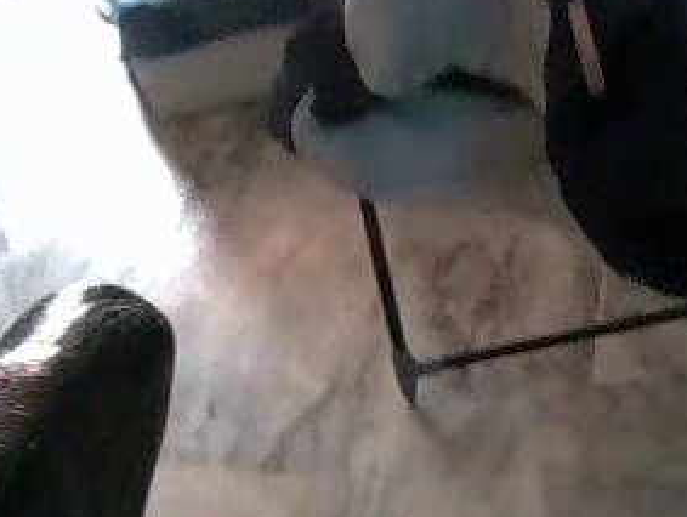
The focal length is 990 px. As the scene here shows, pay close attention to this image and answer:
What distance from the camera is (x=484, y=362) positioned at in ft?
3.857

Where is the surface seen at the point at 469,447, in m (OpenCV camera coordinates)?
(0.141, 0.209, 1.082)

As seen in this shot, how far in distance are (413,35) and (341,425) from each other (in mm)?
722

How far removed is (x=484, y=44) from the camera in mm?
500

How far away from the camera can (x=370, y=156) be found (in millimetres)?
553

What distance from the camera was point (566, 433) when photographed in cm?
107.1

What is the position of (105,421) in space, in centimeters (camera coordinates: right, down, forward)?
(-1.9, 1.3, 8.2)

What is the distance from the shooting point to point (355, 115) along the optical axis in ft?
1.776

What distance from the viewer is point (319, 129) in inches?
21.73

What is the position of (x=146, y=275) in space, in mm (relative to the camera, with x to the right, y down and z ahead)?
(-276, 25, 1438)

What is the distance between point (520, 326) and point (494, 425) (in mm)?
164

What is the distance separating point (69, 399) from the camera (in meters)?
0.077

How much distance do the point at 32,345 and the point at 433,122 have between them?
18.35 inches

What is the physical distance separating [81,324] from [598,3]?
372 millimetres

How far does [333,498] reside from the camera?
3.495 feet

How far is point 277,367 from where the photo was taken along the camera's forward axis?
1.238 metres
